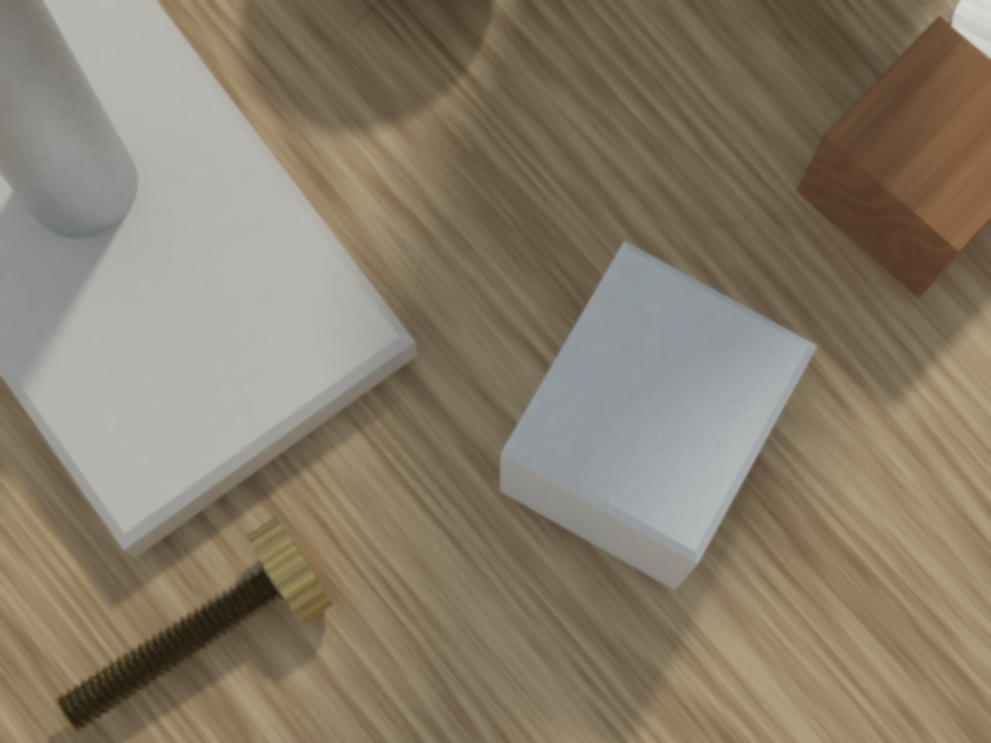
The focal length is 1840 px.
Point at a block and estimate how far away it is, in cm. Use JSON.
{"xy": [651, 415], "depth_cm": 31.0}
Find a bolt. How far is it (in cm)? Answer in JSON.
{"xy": [201, 627], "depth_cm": 33.2}
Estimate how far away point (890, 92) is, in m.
0.334
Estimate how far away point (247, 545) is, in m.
0.347
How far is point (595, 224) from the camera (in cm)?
36.2
